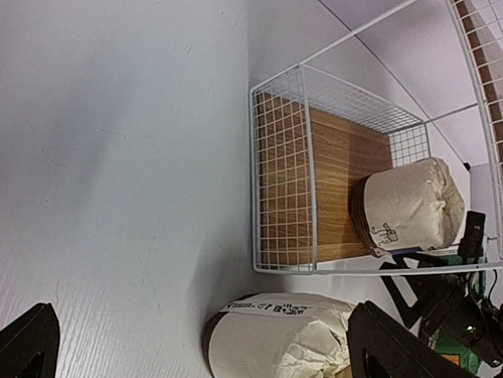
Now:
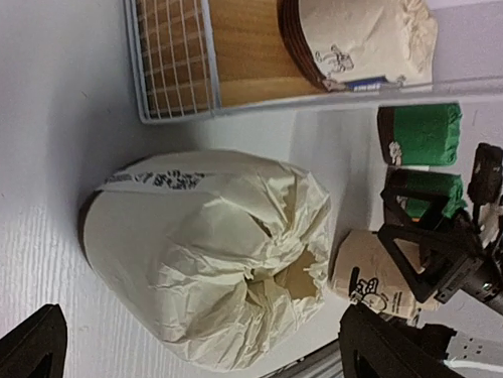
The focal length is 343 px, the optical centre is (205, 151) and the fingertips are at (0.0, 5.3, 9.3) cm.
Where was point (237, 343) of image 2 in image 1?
out of view
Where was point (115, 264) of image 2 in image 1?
[241, 355]
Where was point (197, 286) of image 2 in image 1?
[299, 368]
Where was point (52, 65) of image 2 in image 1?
[203, 224]
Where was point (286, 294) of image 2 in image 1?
out of view
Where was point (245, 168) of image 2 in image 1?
[330, 305]
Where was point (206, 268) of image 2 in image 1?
[307, 357]
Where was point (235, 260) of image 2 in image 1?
[322, 354]
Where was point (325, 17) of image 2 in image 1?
[382, 202]
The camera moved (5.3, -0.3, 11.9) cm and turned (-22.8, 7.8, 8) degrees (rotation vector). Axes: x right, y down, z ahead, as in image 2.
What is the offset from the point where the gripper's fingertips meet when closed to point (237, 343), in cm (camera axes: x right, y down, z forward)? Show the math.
In image 1: out of view, so can't triangulate
Estimated depth ≈ 14.5 cm
Right of the camera ≈ 1.6 cm
Down from the camera ≈ 9.1 cm
From the fingertips = (right, down, depth) - fingertips = (1.6, 9.1, 14.5) - (0.0, 5.3, 9.3) = (1.6, 3.8, 5.2) cm
Between the fingers? no
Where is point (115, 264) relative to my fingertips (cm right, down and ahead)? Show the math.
In image 1: (241, 355)
Lens distortion: too large to triangulate
Estimated depth ≈ 16.0 cm
Right of the camera ≈ -4.5 cm
Down from the camera ≈ 5.6 cm
From the fingertips = (right, down, depth) - fingertips = (-4.5, 5.6, 16.0) - (0.0, 5.3, 9.3) = (-4.5, 0.3, 6.7) cm
Between the fingers? no
